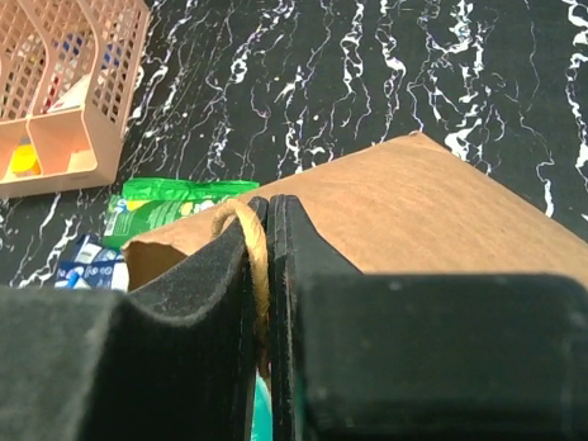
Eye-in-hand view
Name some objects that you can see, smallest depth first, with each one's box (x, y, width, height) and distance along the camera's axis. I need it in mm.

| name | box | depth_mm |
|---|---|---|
| blue packet | [54, 234, 75, 57] | 523 |
| green plastic packet | [103, 177, 156, 73] | 594 |

